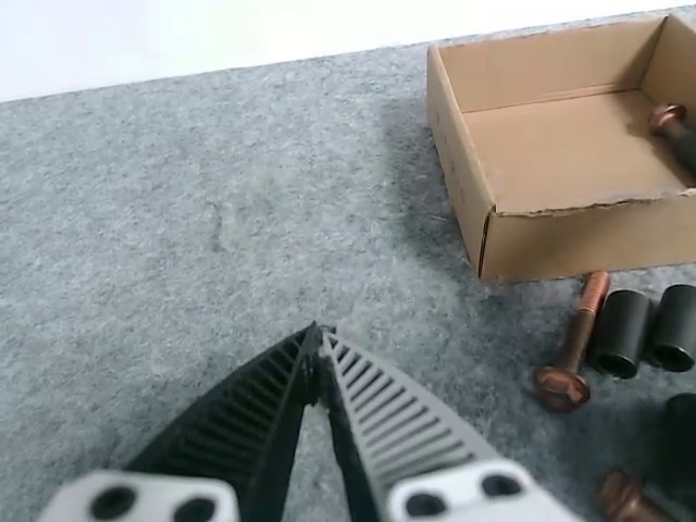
The camera is separated from point x=682, y=362 by 193 mm.
Out of point x=145, y=494 and point x=651, y=421, closest to the camera is point x=145, y=494.
From where the picture was taken, point x=70, y=78 is about 436 mm away.
Point x=497, y=423 has a depth from the camera of 192 mm.
